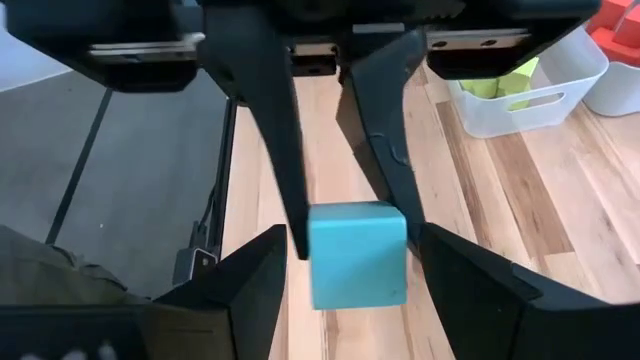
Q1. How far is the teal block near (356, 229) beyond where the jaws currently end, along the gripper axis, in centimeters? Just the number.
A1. 0.8

